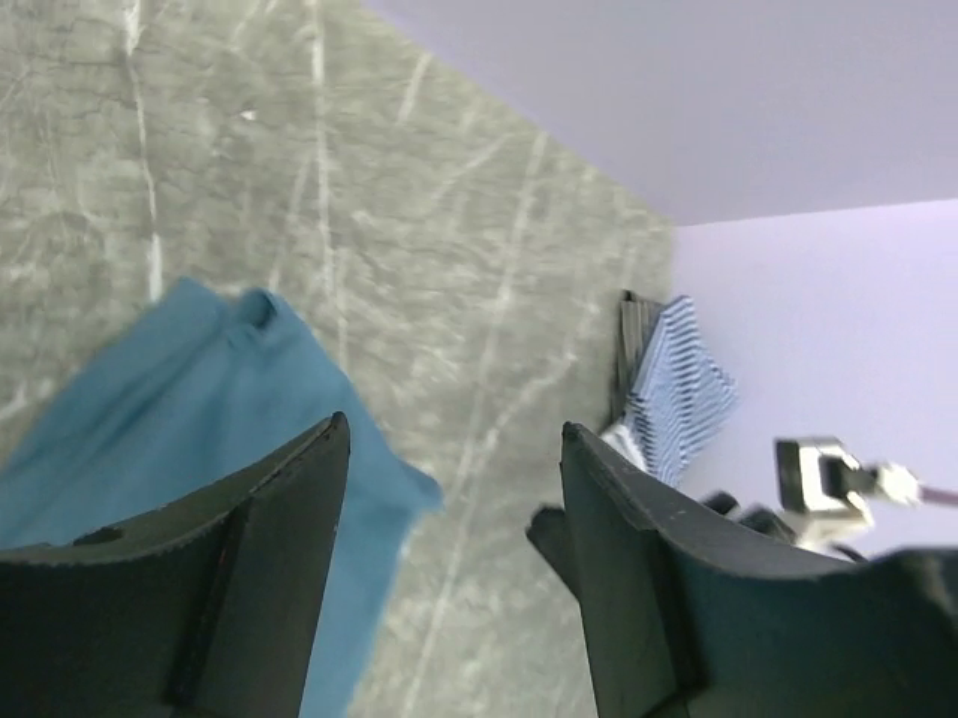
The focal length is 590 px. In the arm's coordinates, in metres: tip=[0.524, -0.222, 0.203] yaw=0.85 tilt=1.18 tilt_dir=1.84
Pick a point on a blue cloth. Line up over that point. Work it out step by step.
Blue cloth: at (211, 382)
Going straight down, the gripper lands at: (169, 403)
Error right in the image ~ 0.017 m
Error up in the image ~ 0.010 m
Image right, in the arm's axes = (cos(yaw), sin(yaw)) = (cos(0.85), sin(0.85)) = (0.660, 0.751)
Image up, in the arm's axes = (-sin(yaw), cos(yaw)) = (-0.751, 0.660)
Move = error right * image right + error up * image up = 0.017 * (0.660, 0.751) + 0.010 * (-0.751, 0.660) = (0.004, 0.019) m
Goal = tip + move = (0.524, -0.222) + (0.004, 0.019) = (0.528, -0.203) m
Distance to move = sqrt(0.004**2 + 0.019**2) = 0.019 m
Lined up before the move (within 0.02 m)? 0.019 < 0.02, so yes
